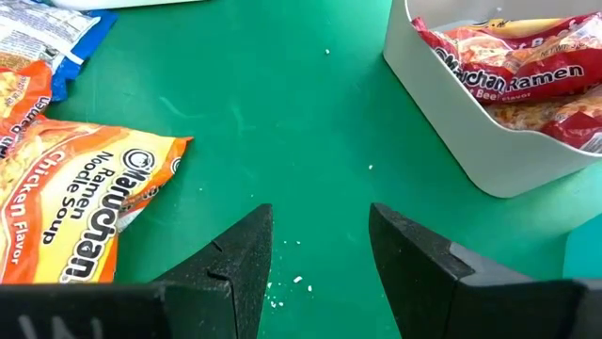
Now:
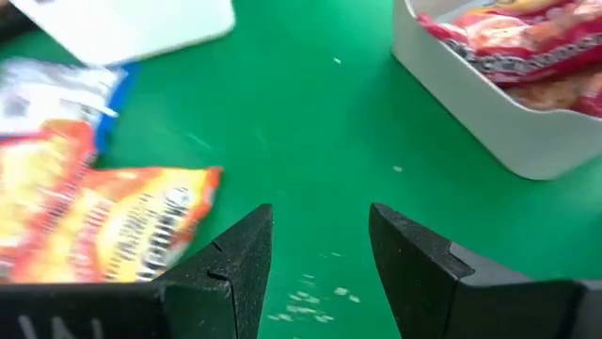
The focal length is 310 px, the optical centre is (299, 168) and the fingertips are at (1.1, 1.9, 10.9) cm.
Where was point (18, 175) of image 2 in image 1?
out of view
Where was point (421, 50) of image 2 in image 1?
[412, 54]
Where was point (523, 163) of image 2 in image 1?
[489, 179]
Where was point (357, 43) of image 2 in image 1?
[348, 37]
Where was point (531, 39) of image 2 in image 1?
[515, 61]
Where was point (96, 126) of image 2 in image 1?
[56, 70]
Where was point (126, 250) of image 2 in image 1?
[73, 207]
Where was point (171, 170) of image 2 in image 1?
[135, 132]
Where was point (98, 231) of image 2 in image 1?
[43, 183]
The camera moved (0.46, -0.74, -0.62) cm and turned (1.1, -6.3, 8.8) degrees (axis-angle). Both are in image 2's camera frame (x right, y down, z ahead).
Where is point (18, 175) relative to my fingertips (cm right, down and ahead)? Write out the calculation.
In image 1: out of view, so can't triangulate
Estimated depth ≈ 24.0 cm
Right of the camera ≈ -22.0 cm
Down from the camera ≈ 0.6 cm
From the fingertips = (right, down, depth) - fingertips = (-22.0, 0.6, 24.0) - (1.1, 1.9, 10.9) = (-23.1, -1.3, 13.1) cm
If I closed now, would that point be between the fingertips? no
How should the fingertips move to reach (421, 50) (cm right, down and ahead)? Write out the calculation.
In image 1: (412, 54)
Lens distortion: small
Without the rotation = (412, 54) rotated by (-1.1, 6.3, -8.8) degrees = (432, 37)
Disparity in y = 37 - 50 = -13 px
Pixels from centre = 37 - 168 = -131 px
Depth = (focal length * move down - pixels from centre * move ahead) / disparity = (310 * (-0.74) - (-131) * (-0.62)) / (-13) = (-229.4 - 81.22) / (-13) = -310.62 / (-13) = 23.9 cm
Right of the camera = (x - centre x) * depth / focal length = (421 - 299) * 23.9 / 310 = 9.4 cm
Down from the camera = (y - centre y) * depth / focal length = (50 - 168) * 23.9 / 310 = -9.1 cm
From the fingertips = (right, down, depth) - fingertips = (9.4, -9.1, 23.9) - (1.1, 1.9, 10.9) = (8.3, -11.0, 13.0) cm
If I closed now, would that point be between the fingertips? no
